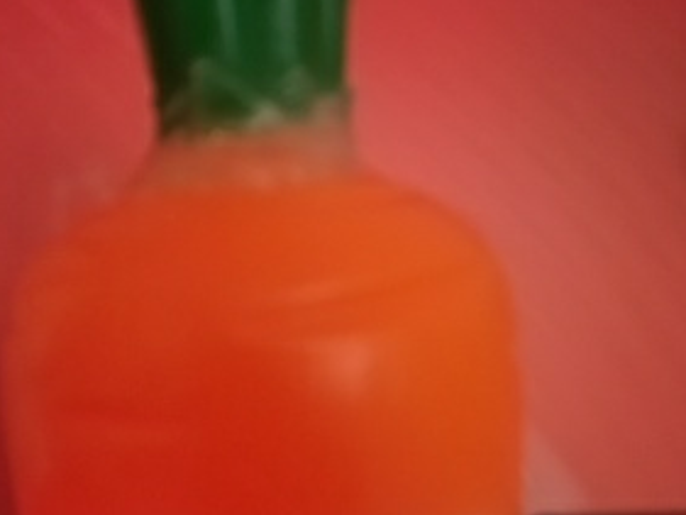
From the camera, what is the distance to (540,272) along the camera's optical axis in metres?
0.170

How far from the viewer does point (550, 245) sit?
0.171 metres

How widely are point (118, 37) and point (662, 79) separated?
0.114 m

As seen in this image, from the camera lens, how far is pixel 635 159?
17.7 centimetres

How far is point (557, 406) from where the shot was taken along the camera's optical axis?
0.552 ft

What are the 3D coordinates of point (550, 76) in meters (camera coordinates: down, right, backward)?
(-0.038, 0.043, -0.175)

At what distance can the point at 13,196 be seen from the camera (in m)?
0.153

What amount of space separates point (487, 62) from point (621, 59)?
1.17 inches

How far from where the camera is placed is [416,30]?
0.170 m

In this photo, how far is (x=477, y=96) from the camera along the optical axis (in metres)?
0.172

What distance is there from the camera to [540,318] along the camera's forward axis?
169 mm

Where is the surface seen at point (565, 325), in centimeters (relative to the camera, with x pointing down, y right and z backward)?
(1.4, 4.6, -17.0)

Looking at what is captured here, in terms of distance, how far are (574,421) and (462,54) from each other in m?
0.079

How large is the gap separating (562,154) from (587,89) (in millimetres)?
15

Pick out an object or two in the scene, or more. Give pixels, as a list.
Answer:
- carrot (269, 486)
